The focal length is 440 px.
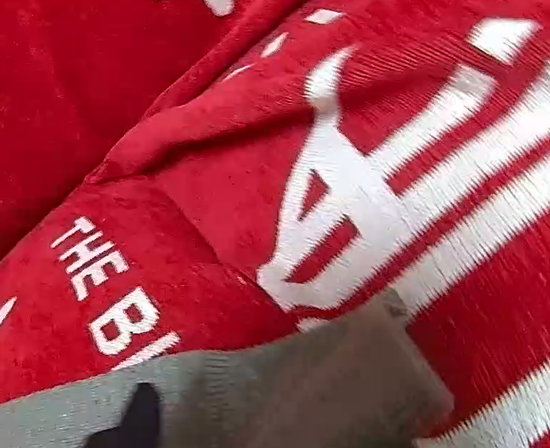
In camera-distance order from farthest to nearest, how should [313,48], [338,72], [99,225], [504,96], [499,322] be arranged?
1. [99,225]
2. [313,48]
3. [338,72]
4. [504,96]
5. [499,322]

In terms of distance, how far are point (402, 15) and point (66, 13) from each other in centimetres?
22.7

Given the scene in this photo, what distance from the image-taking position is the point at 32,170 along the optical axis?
0.292 meters

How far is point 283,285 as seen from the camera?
7.15 inches

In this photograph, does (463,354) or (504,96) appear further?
(504,96)

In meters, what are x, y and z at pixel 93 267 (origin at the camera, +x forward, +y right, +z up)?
(0.237, -0.104, -0.023)

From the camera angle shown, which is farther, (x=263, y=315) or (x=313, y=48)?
(x=313, y=48)

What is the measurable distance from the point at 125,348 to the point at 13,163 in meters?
0.193

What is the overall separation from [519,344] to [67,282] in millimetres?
230

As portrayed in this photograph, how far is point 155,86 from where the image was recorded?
319 millimetres

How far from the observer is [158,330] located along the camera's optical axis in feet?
0.585

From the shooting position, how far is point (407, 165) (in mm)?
166

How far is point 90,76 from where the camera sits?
0.293 metres

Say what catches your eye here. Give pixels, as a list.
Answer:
- grey sleeve (293,396)

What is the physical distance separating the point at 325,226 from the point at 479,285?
0.071 meters

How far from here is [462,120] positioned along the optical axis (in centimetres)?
15.8

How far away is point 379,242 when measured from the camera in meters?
0.162

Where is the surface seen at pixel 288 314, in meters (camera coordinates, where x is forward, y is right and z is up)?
(0.171, 0.006, -0.035)
